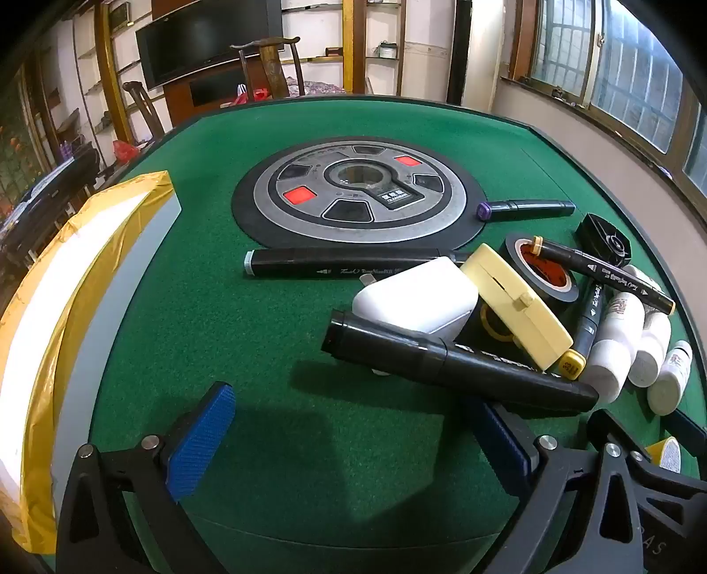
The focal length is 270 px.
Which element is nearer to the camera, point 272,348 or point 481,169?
point 272,348

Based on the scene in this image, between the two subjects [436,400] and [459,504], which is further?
[436,400]

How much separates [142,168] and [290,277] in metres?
0.39

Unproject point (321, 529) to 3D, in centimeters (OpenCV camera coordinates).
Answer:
(-1.1, 8.8, 7.9)

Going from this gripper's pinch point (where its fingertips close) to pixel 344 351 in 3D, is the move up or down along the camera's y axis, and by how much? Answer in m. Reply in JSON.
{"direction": "up", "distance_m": 0.021}

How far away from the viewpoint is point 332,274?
15.5cm

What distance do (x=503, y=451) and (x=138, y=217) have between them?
0.23m

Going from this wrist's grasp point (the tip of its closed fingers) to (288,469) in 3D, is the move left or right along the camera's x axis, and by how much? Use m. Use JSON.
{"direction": "left", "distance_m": 0.024}

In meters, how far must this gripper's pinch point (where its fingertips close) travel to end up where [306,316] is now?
0.04

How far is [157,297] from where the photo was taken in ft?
0.48

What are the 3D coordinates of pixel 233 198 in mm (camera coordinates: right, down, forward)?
(-102, -94, 212)

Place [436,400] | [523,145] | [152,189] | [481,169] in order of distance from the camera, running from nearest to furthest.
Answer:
[436,400] < [152,189] < [481,169] < [523,145]

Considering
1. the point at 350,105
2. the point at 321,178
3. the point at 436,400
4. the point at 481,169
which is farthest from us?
the point at 350,105

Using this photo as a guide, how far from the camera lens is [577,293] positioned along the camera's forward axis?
4.91 inches

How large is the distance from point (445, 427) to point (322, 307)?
8.5 cm

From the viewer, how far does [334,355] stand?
3.13 inches

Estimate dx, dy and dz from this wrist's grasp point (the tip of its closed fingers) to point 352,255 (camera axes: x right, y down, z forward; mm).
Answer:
(3, -62, 18)

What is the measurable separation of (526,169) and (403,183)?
212 millimetres

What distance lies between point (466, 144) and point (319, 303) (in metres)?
0.33

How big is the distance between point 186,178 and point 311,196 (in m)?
0.18

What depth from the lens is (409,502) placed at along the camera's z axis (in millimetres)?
85

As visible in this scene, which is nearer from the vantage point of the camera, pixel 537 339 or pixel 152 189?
pixel 537 339

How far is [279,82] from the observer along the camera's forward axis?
1.02 metres

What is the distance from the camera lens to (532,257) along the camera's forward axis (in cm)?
15.1

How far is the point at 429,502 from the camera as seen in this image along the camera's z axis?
0.278ft

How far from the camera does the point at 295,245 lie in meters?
0.17

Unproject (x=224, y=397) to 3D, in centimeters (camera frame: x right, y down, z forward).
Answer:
(-5.1, 3.8, 9.8)
